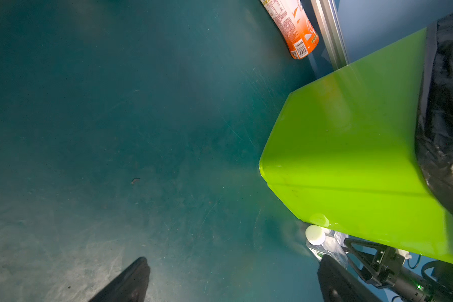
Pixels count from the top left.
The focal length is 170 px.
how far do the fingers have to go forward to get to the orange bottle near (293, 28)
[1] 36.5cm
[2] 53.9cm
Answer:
1
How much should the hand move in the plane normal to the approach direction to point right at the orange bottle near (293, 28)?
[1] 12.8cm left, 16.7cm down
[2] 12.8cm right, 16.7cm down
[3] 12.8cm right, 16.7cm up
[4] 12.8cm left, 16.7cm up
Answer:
3
